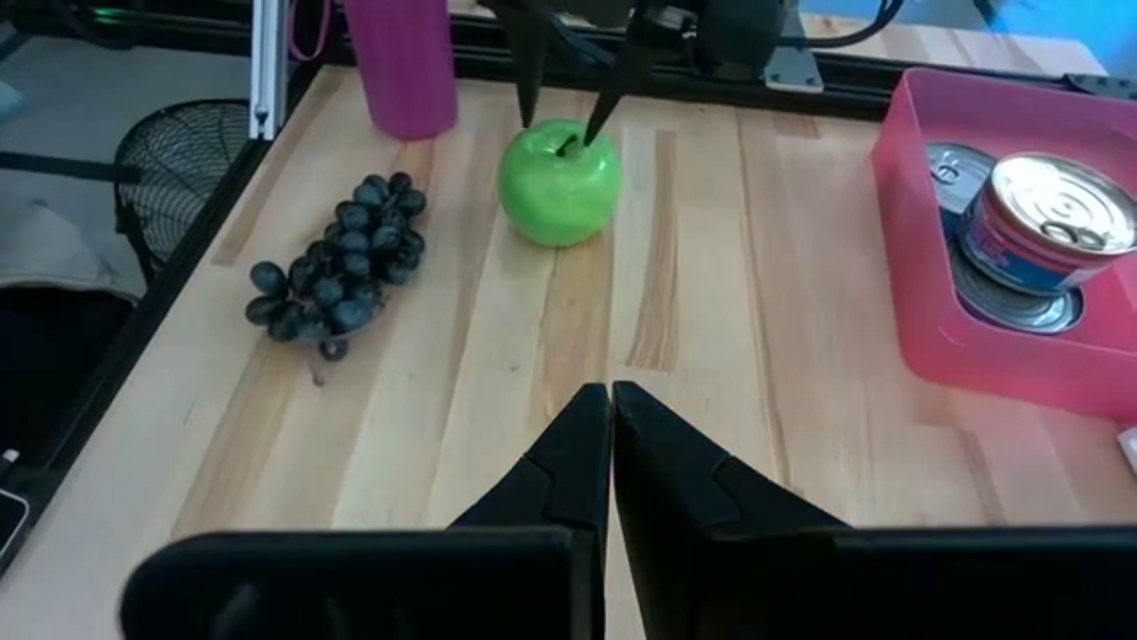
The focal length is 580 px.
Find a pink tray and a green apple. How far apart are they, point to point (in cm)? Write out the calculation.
Pink tray: at (1072, 370), depth ≈ 31.3 cm
Green apple: at (558, 187), depth ≈ 35.4 cm
Gap in the image plane ≈ 30.1 cm
Depth gap = 35.4 - 31.3 = 4.1 cm
Total distance = √(gap in the image plane² + depth gap²) = √(30.1² + 4.1²) = 30.4 cm
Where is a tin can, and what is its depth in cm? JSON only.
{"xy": [1049, 230], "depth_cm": 32.8}
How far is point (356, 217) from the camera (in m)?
0.356
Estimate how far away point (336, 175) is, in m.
0.435
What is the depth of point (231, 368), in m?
0.334
